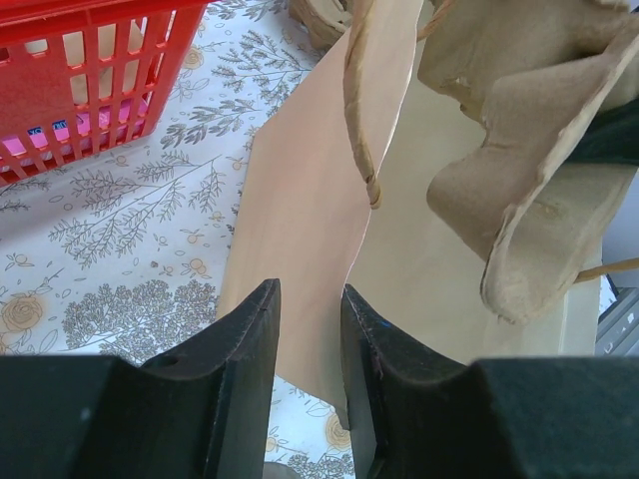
<question>Depth estimate for the spot at pixel (205, 256), please.</question>
<answer>Approximately 37.5 cm</answer>
<question>Depth estimate for the spot at pixel (190, 189), please.</question>
<answer>Approximately 37.9 cm</answer>
<question>Depth estimate for the spot at pixel (616, 31), please.</question>
<answer>Approximately 12.4 cm</answer>
<question>Depth estimate for the spot at pixel (190, 132), please.</question>
<answer>Approximately 38.8 cm</answer>
<question>Depth estimate for the spot at pixel (194, 113), please.</question>
<answer>Approximately 39.3 cm</answer>
<question>Depth estimate for the spot at pixel (544, 281), please.</question>
<answer>Approximately 17.2 cm</answer>
